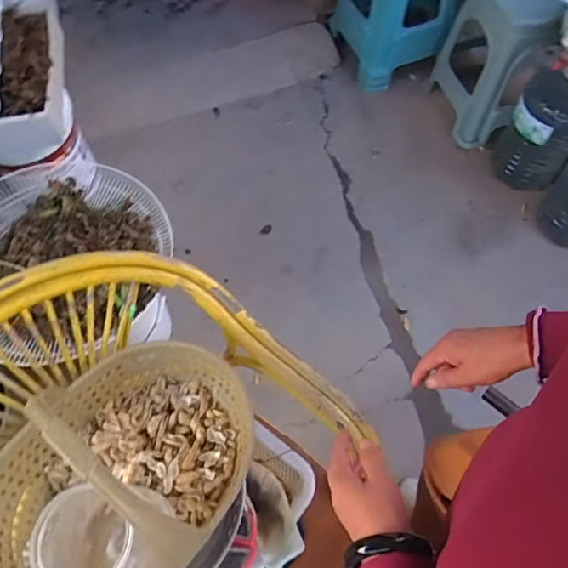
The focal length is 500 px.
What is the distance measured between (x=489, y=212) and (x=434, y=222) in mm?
182

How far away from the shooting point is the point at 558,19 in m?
1.354

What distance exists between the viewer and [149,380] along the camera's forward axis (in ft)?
2.757

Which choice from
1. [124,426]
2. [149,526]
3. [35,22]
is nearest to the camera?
[149,526]

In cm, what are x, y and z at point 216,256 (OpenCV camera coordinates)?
(-20.5, -8.5, 153.9)

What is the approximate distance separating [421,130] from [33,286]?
138.2 centimetres

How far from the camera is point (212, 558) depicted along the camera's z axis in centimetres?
74.9

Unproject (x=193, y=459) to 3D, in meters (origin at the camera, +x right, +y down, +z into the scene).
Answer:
(-0.138, 0.267, 0.776)

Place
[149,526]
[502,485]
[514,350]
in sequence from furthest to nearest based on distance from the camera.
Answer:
[149,526]
[514,350]
[502,485]

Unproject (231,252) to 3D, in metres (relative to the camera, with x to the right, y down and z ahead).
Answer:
(-0.160, -0.096, 1.547)

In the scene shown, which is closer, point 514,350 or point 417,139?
point 514,350

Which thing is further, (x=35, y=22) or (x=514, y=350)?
(x=35, y=22)

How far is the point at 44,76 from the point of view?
1258 millimetres

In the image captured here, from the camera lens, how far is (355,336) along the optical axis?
56.94 inches

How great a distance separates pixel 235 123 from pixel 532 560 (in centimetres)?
163.3

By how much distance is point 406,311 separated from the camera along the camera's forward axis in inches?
57.54

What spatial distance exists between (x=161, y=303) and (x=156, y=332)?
0.076m

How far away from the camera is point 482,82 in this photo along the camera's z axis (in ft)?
5.161

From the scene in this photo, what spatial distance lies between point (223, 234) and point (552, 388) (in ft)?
4.237

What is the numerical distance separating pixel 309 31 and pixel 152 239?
3.491 ft

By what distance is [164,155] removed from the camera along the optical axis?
1.636m

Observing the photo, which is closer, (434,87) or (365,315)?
(365,315)

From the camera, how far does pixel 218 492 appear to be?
75.6 cm
